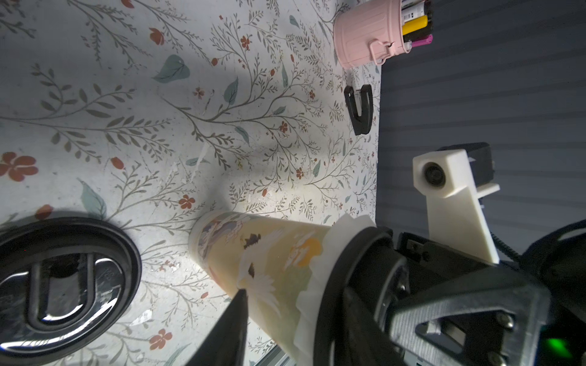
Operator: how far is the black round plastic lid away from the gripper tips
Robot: about 14.9 centimeters
